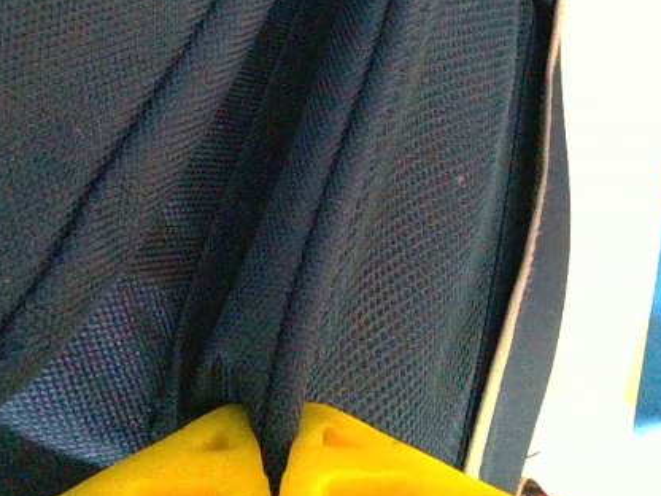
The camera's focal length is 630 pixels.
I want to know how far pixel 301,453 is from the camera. 76 mm.
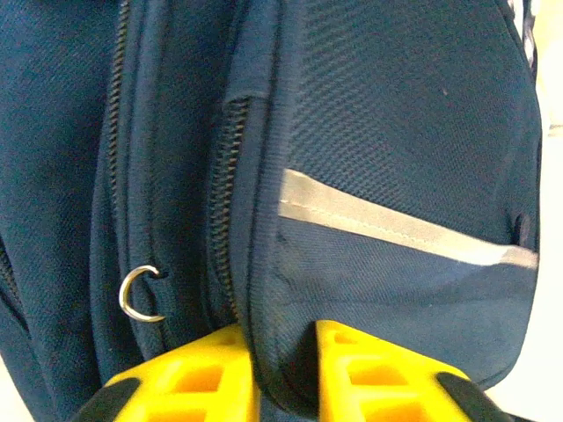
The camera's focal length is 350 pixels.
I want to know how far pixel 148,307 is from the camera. 82 mm.
